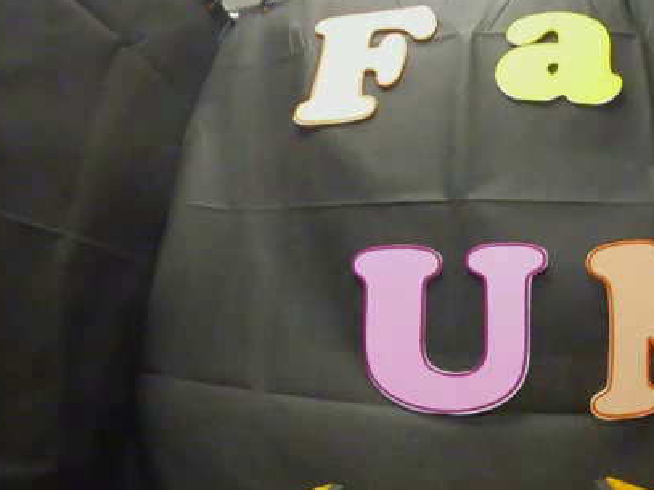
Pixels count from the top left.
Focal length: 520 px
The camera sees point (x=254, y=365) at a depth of 81.1 cm.
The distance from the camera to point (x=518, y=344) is 65.4 cm.
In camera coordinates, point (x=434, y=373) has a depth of 69.3 cm.
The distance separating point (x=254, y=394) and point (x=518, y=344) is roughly 42.5 cm.
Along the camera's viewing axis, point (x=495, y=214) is 73.1 cm out.
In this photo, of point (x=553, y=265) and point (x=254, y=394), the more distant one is point (x=254, y=394).
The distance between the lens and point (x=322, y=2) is 108.2 cm.
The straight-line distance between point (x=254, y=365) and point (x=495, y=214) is 47.3 cm.
